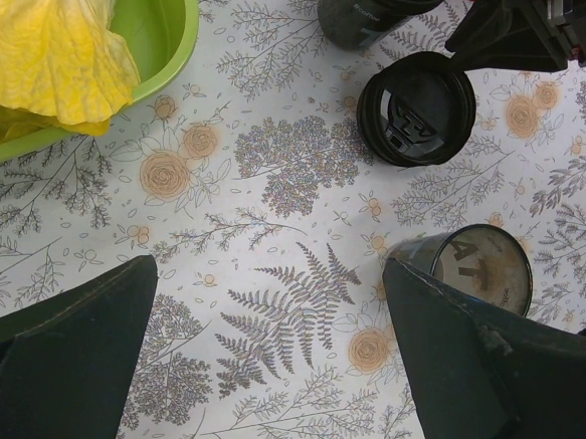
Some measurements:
<question>What lateral offset separates the lid at (416,111) from the gripper's fingertips in centimeters?</question>
<answer>The left-right offset of the lid at (416,111) with respect to the end effector is 12.1 cm to the right.</answer>
<question>Would the lid at (416,111) remain out ahead of the end effector after it moves 50 cm forward? Reply YES or NO.</question>
<answer>NO</answer>
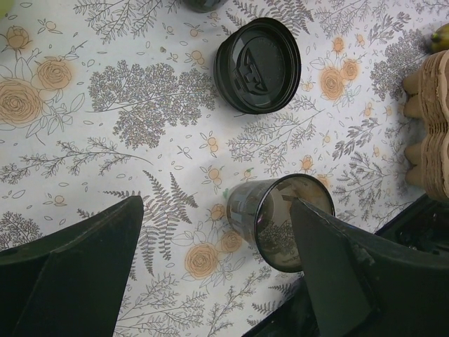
<question>What lateral offset separates the floral table cover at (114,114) from the gripper's fingertips in centimeters?</question>
<answer>The left-right offset of the floral table cover with respect to the end effector is 10.3 cm to the left.</answer>
<question>Would the floral table cover remain out ahead of the end effector after it moves 10 cm forward? Reply YES or NO.</question>
<answer>YES</answer>
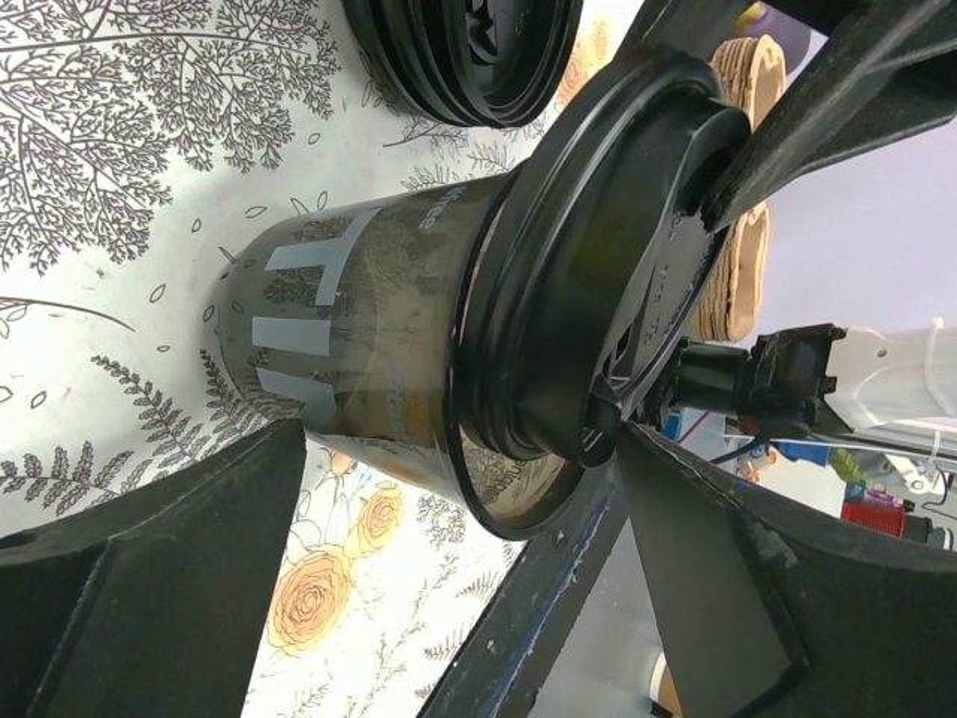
<question>What lateral offset separates the black sip lid at (470,63) from the gripper's fingertips in centimeters?</question>
<answer>The left-right offset of the black sip lid at (470,63) with respect to the end effector is 0.2 cm to the right.</answer>
